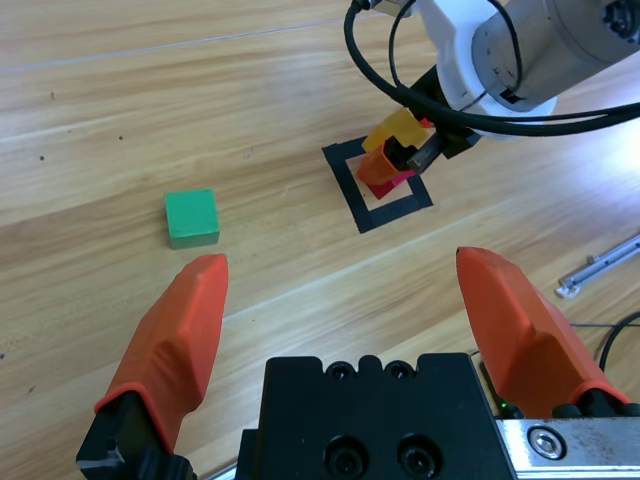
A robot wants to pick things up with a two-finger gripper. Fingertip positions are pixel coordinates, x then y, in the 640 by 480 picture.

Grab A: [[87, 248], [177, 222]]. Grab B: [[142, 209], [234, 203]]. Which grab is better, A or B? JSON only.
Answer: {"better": "B", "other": "finger_hits_object"}

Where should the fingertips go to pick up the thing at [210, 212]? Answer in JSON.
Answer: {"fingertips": [[156, 228], [226, 220]]}

